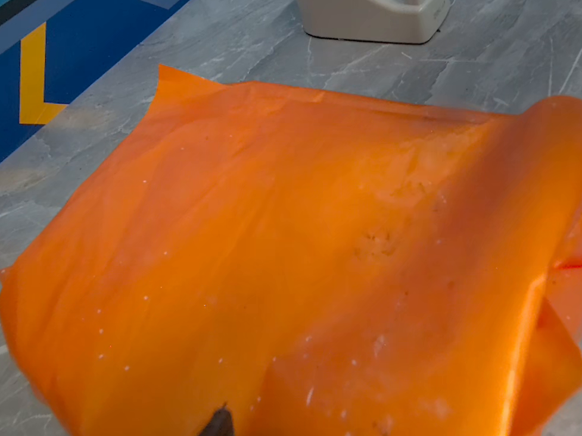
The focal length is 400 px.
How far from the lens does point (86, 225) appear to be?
6.67 inches

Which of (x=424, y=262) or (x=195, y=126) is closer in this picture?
(x=424, y=262)

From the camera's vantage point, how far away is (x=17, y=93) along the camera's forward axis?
1.368 feet

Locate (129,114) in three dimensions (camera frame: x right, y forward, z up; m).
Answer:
(-0.134, 0.370, 0.084)

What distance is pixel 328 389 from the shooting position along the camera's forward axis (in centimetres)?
9.2

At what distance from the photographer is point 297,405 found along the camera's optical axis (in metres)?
0.10

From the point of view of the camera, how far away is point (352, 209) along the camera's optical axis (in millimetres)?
119

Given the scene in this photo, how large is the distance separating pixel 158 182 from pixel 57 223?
4.4 centimetres

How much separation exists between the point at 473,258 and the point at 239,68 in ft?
1.00

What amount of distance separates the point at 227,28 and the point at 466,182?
0.35 meters

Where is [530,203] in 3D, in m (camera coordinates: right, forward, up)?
(0.055, 0.085, 0.003)

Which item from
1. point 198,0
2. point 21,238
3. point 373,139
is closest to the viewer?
point 373,139

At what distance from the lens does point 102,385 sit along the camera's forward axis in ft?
0.42

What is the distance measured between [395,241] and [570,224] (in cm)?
4.3

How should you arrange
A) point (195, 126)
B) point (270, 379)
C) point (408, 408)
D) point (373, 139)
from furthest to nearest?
point (195, 126), point (373, 139), point (270, 379), point (408, 408)

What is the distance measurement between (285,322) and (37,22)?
423mm

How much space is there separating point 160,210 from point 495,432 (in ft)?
0.42

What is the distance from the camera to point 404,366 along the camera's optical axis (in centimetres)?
8.2

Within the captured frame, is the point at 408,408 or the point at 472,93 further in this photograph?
the point at 472,93

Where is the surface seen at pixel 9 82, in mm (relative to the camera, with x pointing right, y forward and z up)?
(-250, 411, 116)

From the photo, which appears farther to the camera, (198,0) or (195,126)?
(198,0)

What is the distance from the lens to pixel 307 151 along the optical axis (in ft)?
0.46

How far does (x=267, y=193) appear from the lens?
13.8 cm
